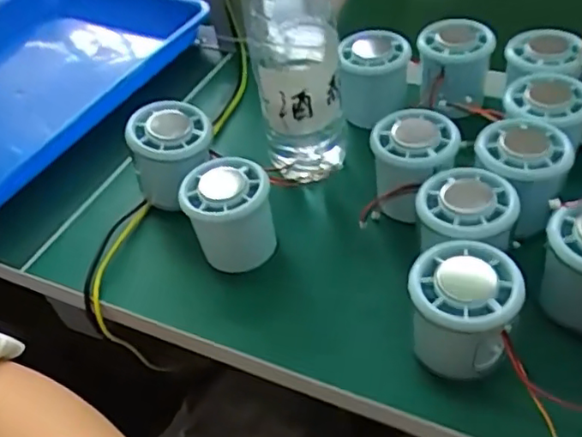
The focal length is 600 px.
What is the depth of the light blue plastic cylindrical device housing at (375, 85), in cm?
47.7
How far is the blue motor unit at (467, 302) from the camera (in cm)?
32.6
